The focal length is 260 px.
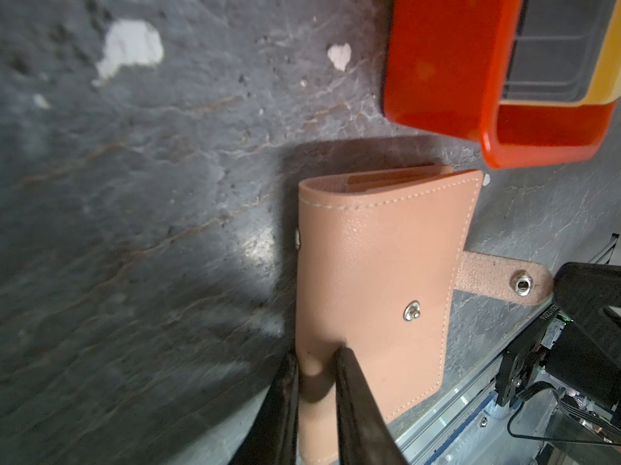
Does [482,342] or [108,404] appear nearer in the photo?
[108,404]

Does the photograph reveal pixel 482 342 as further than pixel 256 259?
Yes

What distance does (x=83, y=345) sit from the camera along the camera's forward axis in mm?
63

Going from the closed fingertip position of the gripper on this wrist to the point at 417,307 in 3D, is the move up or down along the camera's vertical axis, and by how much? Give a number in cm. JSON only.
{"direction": "up", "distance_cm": 1.9}

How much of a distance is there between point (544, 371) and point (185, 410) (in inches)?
15.11

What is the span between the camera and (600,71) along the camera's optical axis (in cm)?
7.9

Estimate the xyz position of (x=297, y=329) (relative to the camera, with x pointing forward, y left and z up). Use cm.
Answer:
(9.0, 0.4, -3.1)

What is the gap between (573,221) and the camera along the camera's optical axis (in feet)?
0.852

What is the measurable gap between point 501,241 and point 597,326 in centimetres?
7.3

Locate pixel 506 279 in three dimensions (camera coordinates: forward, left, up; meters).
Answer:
(0.115, -0.088, -0.020)

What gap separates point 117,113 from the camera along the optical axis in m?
0.053

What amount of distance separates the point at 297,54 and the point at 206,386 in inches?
3.76

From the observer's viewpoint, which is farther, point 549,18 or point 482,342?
point 482,342

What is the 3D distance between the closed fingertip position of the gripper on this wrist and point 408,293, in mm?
43

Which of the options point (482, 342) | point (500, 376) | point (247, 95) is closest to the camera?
point (247, 95)

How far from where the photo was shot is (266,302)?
0.285ft

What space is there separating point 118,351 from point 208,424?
0.041m

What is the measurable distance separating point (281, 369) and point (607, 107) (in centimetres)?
15.1

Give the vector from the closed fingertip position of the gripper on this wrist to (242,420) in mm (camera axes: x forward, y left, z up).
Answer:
(1, 27, -16)

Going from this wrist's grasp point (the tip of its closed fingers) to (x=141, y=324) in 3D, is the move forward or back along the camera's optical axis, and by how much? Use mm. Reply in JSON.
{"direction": "back", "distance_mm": 28}

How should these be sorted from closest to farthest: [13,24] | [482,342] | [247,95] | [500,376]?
1. [13,24]
2. [247,95]
3. [482,342]
4. [500,376]

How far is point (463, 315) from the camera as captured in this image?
0.176m

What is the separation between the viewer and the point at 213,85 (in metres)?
0.060

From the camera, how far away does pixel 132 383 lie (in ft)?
0.237

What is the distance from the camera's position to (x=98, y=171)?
0.180 ft

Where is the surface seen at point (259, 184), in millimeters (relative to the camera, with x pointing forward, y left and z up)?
(73, 14, 13)

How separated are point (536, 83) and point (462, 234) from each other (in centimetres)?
5.2
